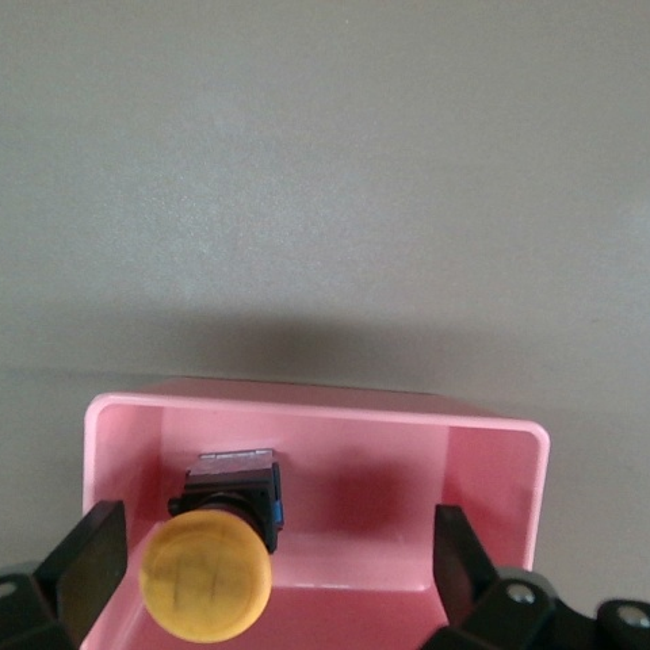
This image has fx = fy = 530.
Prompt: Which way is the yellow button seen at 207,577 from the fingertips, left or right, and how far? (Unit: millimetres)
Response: Left by 21 millimetres.

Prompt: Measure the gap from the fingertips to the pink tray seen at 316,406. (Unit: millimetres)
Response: Roughly 36 millimetres.

